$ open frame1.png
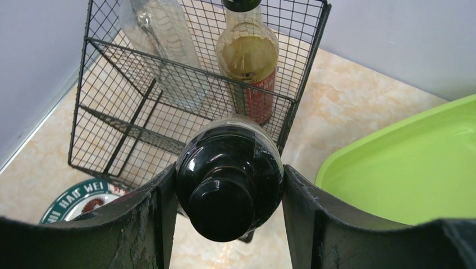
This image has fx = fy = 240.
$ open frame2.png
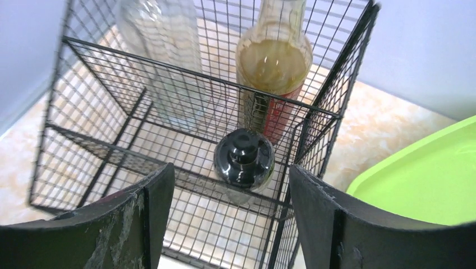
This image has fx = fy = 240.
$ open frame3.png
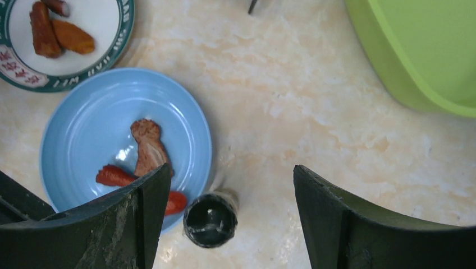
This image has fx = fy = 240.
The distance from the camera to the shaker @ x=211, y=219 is 18 cm.
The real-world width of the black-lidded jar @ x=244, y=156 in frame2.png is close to 6 cm.
